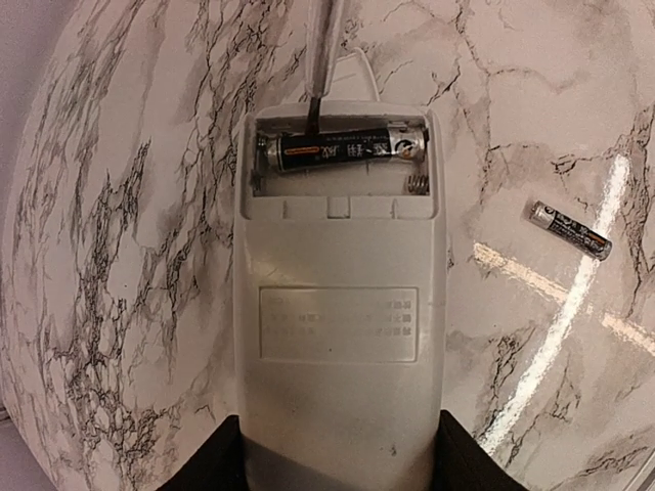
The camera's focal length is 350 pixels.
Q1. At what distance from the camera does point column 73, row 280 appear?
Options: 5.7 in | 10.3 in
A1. 10.3 in

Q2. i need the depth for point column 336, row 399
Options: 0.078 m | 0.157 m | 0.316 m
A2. 0.078 m

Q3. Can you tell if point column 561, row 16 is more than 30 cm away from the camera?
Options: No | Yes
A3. No

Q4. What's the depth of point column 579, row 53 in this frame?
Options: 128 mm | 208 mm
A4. 128 mm

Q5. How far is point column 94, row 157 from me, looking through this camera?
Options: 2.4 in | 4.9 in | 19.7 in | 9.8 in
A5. 9.8 in

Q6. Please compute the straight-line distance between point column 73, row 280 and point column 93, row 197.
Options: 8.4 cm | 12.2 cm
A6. 8.4 cm

